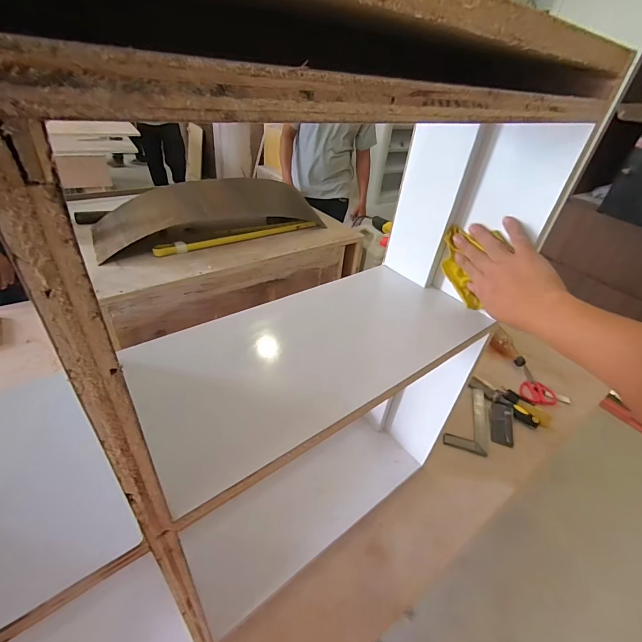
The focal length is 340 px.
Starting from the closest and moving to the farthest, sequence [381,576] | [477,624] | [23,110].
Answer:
[23,110], [381,576], [477,624]

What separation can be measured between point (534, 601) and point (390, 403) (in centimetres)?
103.5

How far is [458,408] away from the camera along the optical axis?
34.80 inches

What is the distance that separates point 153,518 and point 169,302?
0.649 metres

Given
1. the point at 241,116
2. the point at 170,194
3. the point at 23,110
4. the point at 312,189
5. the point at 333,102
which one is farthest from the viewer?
the point at 312,189

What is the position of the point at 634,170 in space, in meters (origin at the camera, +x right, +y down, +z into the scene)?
(1.697, -0.814, 1.857)

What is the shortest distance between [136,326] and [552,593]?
1.555m

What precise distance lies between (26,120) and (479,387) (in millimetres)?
1039

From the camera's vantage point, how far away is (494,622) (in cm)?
115.5

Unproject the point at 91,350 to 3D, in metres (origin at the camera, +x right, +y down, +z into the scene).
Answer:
(-0.098, 0.012, 0.147)

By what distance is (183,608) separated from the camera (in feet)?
1.184

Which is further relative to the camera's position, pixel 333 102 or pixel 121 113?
pixel 333 102

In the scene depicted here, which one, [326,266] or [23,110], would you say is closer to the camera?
[23,110]

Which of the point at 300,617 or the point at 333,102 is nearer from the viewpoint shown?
the point at 333,102

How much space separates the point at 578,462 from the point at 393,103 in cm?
152.3

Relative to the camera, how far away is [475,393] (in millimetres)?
929

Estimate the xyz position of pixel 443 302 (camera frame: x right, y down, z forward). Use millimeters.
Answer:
(201, -31, 563)

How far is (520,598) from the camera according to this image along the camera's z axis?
117.4cm

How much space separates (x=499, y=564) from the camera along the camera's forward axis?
4.004ft

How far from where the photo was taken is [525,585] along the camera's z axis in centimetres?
118.5

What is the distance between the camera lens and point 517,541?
48.75 inches

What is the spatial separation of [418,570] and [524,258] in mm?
556

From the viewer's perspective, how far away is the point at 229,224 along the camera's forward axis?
3.345 feet
